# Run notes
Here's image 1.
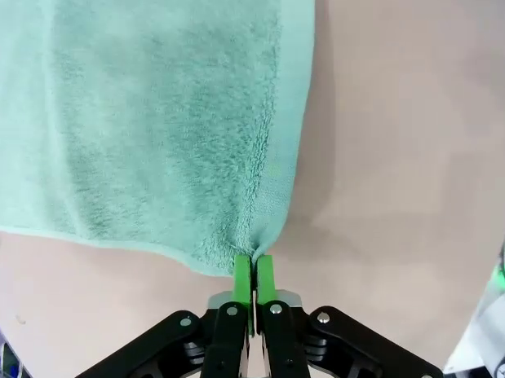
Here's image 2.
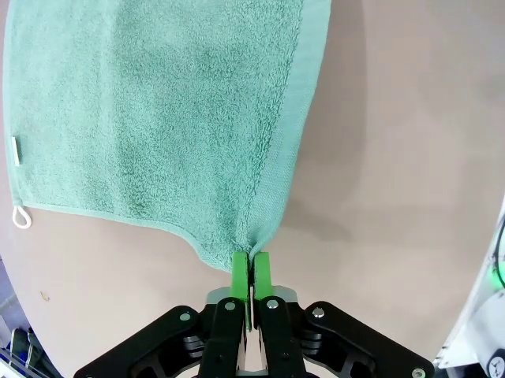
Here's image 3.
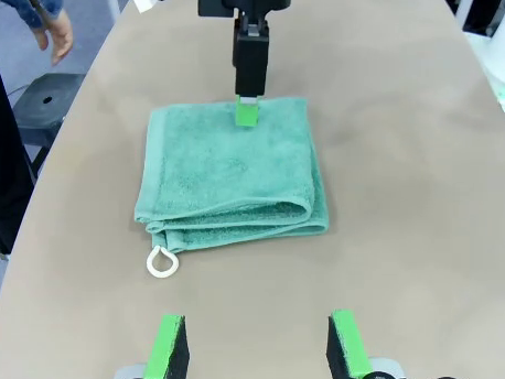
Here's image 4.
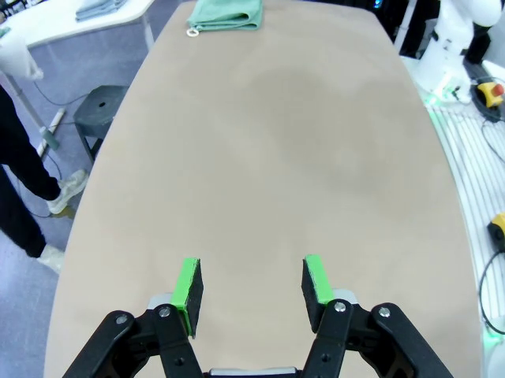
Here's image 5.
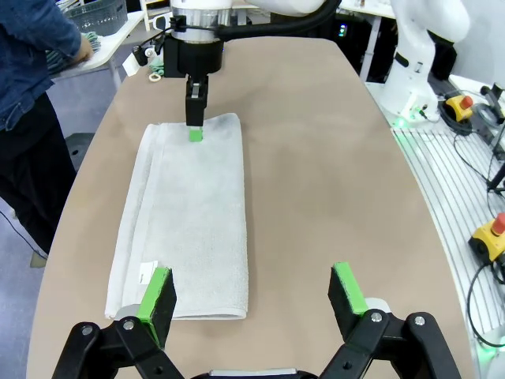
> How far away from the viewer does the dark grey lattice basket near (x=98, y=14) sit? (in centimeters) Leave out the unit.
84.7
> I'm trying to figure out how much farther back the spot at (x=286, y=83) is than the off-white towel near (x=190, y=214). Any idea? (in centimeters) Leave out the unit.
21.7
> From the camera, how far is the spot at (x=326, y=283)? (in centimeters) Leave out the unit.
33.7
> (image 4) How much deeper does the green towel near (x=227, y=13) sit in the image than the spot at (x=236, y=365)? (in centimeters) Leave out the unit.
33.5
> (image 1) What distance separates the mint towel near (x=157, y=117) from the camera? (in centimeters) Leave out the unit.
16.1
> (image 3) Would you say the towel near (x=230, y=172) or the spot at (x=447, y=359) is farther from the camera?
towel near (x=230, y=172)
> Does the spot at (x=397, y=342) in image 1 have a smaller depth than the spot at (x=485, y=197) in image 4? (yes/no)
Yes
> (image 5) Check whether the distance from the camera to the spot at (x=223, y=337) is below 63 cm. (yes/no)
Yes
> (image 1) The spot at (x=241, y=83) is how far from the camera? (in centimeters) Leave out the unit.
14.8
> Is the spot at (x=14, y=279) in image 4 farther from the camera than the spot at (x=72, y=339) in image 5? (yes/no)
Yes
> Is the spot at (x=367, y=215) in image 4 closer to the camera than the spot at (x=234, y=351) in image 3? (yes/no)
No
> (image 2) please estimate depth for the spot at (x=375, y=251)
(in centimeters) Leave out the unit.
20.0
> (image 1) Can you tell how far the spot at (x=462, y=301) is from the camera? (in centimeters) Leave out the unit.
17.8
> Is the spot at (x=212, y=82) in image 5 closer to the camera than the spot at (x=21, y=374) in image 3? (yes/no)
No
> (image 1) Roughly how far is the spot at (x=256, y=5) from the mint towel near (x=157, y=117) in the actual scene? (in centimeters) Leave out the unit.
8.3
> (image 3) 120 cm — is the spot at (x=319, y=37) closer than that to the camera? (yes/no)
Yes
